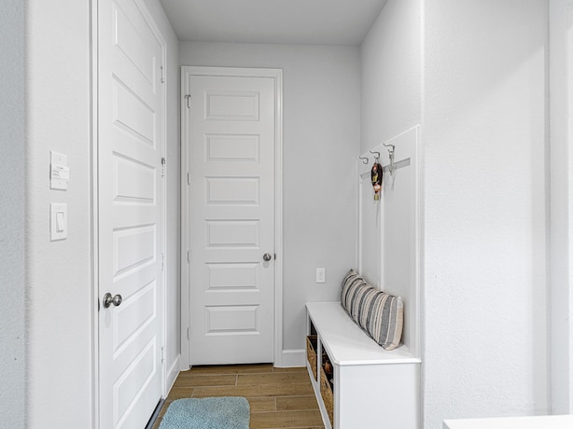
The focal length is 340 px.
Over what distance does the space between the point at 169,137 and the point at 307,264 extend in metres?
1.41

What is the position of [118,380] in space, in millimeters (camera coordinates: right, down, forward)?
(-762, 753, 1533)

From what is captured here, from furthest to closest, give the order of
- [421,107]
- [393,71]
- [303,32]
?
[303,32], [393,71], [421,107]

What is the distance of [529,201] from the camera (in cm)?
175

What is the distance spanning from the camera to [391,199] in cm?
205

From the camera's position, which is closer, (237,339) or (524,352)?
(524,352)

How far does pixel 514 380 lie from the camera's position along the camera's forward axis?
1.74 m

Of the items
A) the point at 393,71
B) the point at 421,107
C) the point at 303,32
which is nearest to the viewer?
the point at 421,107

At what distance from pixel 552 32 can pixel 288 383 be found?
8.63ft

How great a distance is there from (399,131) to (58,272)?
176 centimetres

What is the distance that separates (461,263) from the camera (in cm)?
171

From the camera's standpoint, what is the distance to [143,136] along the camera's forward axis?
1.87 m

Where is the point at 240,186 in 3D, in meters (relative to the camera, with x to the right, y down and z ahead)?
(-0.36, -0.22, 2.67)

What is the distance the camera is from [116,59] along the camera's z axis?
150cm

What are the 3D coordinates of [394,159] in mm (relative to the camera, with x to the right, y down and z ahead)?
(630, -324, 1991)

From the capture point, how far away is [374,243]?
2340 millimetres

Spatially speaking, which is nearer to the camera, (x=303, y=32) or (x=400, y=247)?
(x=400, y=247)

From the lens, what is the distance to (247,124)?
2.67 m

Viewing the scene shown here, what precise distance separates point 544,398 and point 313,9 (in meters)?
2.61

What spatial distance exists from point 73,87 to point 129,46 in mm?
625

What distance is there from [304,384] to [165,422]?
96 cm

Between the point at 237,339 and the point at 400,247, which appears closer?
the point at 400,247

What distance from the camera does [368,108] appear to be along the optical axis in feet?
8.33
